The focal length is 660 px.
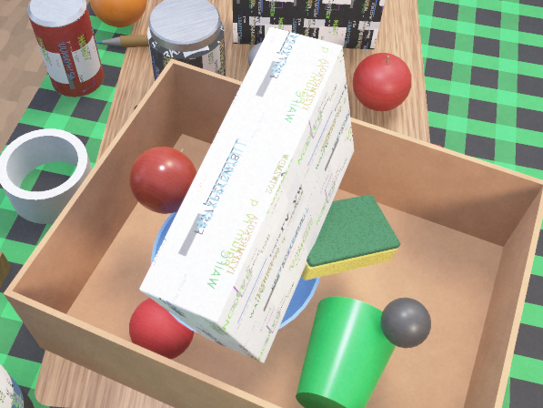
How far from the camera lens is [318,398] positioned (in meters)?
0.561

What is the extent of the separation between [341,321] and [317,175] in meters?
0.145

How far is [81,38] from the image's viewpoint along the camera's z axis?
2.468ft

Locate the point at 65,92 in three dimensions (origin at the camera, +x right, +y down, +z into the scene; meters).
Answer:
(-0.255, -0.139, 0.811)

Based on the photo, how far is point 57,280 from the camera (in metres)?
0.615

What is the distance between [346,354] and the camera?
0.567 m

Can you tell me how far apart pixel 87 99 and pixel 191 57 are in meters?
0.177

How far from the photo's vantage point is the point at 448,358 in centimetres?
64.7

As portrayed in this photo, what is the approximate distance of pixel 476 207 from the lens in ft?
2.245

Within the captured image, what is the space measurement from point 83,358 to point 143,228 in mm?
164

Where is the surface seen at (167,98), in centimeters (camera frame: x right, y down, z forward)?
(-11.3, -11.4, 71.3)

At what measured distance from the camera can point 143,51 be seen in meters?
0.870

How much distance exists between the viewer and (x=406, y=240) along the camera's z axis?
0.719 meters

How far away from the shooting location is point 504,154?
0.794m

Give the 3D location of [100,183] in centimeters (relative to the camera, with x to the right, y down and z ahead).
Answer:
(-16.4, -2.0, 62.9)

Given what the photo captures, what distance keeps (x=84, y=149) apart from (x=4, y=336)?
21.1 cm
